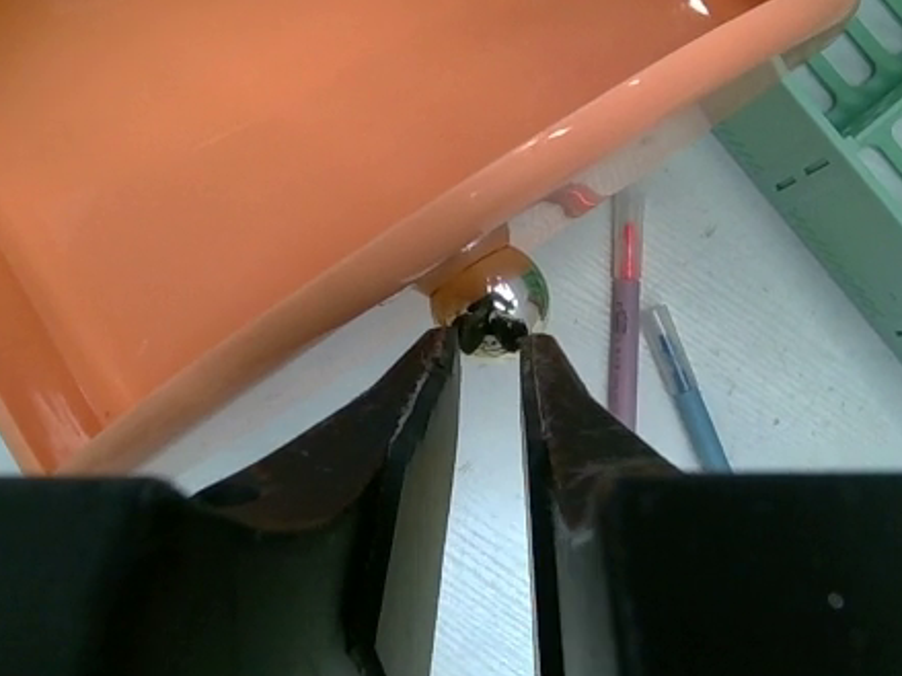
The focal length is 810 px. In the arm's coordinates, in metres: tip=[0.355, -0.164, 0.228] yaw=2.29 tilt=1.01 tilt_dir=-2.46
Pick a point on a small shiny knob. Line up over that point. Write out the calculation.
Small shiny knob: pixel (502, 296)
Where the gripper would land: (487, 349)
Error right in the image ≈ 0.003 m
Error up in the image ≈ 0.011 m
Image right, in the arm's axes = (cos(yaw), sin(yaw)) = (cos(2.29), sin(2.29)) = (-0.659, 0.752)
Image up, in the arm's axes = (-sin(yaw), cos(yaw)) = (-0.752, -0.659)
Move = error right · image right + error up · image up = 0.003 · (-0.659, 0.752) + 0.011 · (-0.752, -0.659) = (-0.010, -0.005) m
Goal = tip + move = (0.355, -0.164) + (-0.010, -0.005) = (0.345, -0.169) m
Distance to move = √((-0.010)² + (-0.005)²) = 0.011 m
Already lined up (within 0.02 m)? 0.011 < 0.02, so yes
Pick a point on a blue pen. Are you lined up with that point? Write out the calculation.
Blue pen: pixel (687, 397)
Where the gripper would land: (487, 349)
Error right in the image ≈ 0.088 m
Error up in the image ≈ -0.018 m
Image right, in the arm's axes = (cos(yaw), sin(yaw)) = (cos(2.29), sin(2.29)) = (-0.659, 0.752)
Image up, in the arm's axes = (-sin(yaw), cos(yaw)) = (-0.752, -0.659)
Move = error right · image right + error up · image up = 0.088 · (-0.659, 0.752) + (-0.018) · (-0.752, -0.659) = (-0.044, 0.078) m
Goal = tip + move = (0.355, -0.164) + (-0.044, 0.078) = (0.311, -0.086) m
Distance to move = √((-0.044)² + 0.078²) = 0.090 m
Lined up (within 0.02 m)? 0.090 ≥ 0.02, so no
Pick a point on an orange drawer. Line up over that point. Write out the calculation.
Orange drawer: pixel (288, 48)
Where the gripper would land: (487, 349)
Error right in the image ≈ -0.045 m
Error up in the image ≈ 0.067 m
Image right, in the arm's axes = (cos(yaw), sin(yaw)) = (cos(2.29), sin(2.29)) = (-0.659, 0.752)
Image up, in the arm's axes = (-sin(yaw), cos(yaw)) = (-0.752, -0.659)
Move = error right · image right + error up · image up = -0.045 · (-0.659, 0.752) + 0.067 · (-0.752, -0.659) = (-0.021, -0.078) m
Goal = tip + move = (0.355, -0.164) + (-0.021, -0.078) = (0.334, -0.242) m
Distance to move = √((-0.021)² + (-0.078)²) = 0.081 m
Already lined up (within 0.02 m)? 0.081 ≥ 0.02, so no
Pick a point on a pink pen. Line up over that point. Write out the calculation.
Pink pen: pixel (625, 315)
Where the gripper would land: (487, 349)
Error right in the image ≈ 0.063 m
Error up in the image ≈ 0.018 m
Image right, in the arm's axes = (cos(yaw), sin(yaw)) = (cos(2.29), sin(2.29)) = (-0.659, 0.752)
Image up, in the arm's axes = (-sin(yaw), cos(yaw)) = (-0.752, -0.659)
Move = error right · image right + error up · image up = 0.063 · (-0.659, 0.752) + 0.018 · (-0.752, -0.659) = (-0.055, 0.036) m
Goal = tip + move = (0.355, -0.164) + (-0.055, 0.036) = (0.300, -0.128) m
Distance to move = √((-0.055)² + 0.036²) = 0.066 m
Already lined up (within 0.02 m)? 0.066 ≥ 0.02, so no
